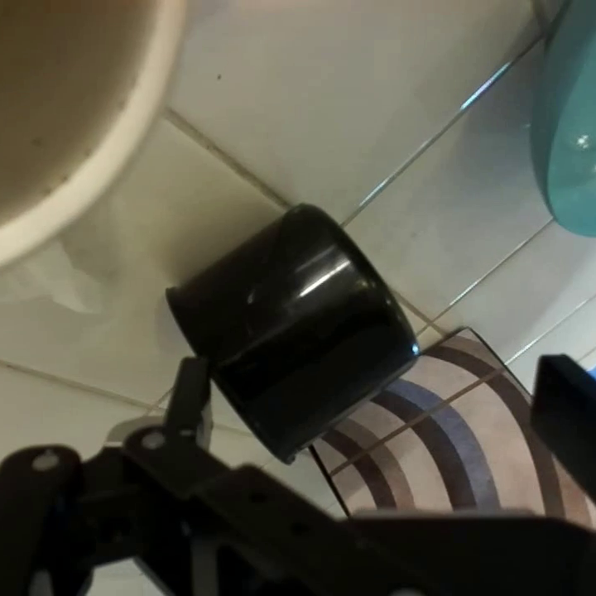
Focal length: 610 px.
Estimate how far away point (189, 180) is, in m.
0.204
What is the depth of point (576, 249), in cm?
34.3
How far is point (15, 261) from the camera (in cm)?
8.2
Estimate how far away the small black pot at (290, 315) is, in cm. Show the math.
Real size ≈ 6.5 cm
Edges: (236, 248), (355, 407)
Size in pixels = √((355 - 236)² + (407 - 248)²) = 199 px
Depth = focal length · real size / size in pixels = 610 · 6.5 / 199 = 19.9 cm
